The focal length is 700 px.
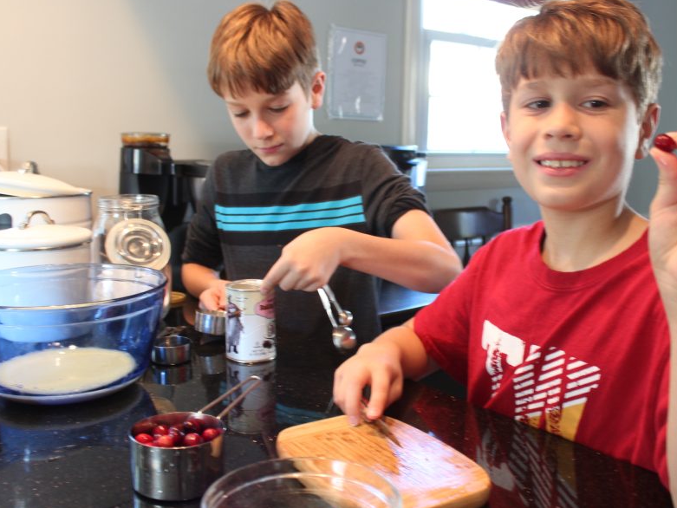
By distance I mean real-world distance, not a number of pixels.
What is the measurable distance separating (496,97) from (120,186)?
1691mm

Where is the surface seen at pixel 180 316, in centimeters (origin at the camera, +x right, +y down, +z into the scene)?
(-29, 12, 132)

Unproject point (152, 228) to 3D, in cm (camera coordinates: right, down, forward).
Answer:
(-32, -4, 121)

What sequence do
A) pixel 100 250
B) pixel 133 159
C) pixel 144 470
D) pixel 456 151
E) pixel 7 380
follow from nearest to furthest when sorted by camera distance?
pixel 144 470
pixel 7 380
pixel 100 250
pixel 133 159
pixel 456 151

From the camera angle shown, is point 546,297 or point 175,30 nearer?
point 546,297

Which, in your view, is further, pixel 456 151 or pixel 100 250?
pixel 456 151

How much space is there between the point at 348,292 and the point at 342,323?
1.22 ft

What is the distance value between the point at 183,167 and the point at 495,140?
1.65 metres

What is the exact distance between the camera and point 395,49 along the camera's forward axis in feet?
8.13

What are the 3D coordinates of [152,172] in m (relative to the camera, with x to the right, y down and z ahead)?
(-0.44, -0.19, 1.70)

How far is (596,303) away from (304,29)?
75cm

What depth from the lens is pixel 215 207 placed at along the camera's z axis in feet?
4.89

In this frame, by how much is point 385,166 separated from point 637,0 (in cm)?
235

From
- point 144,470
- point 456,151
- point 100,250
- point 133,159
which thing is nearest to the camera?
point 144,470

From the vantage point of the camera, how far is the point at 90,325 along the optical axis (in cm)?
87

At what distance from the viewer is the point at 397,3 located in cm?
244

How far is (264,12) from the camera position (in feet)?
4.17

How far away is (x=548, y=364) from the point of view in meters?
0.85

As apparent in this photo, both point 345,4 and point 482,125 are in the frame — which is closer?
point 345,4

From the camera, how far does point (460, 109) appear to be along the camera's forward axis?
9.14 feet

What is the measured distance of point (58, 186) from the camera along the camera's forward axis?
1.32m

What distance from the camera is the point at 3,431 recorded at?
77 centimetres

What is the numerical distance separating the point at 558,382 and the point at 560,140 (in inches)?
11.5
